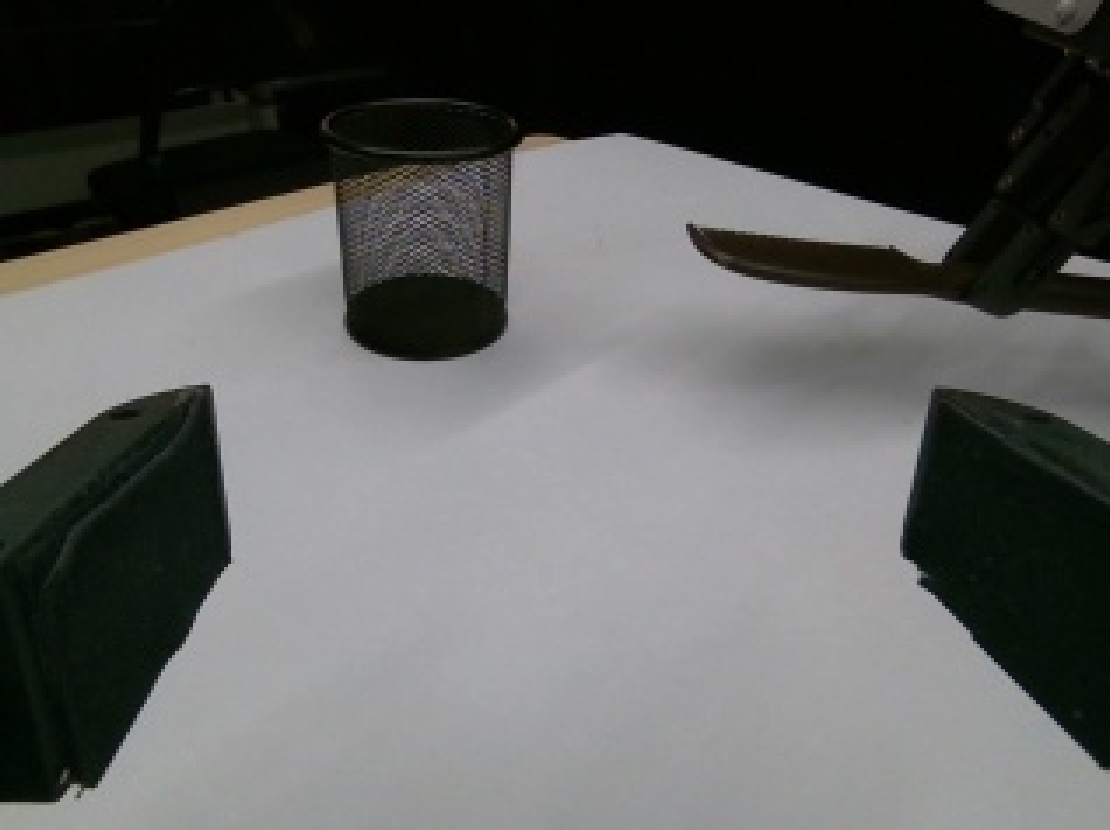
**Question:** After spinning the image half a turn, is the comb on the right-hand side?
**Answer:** No

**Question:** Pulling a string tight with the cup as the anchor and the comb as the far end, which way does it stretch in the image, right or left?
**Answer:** Right

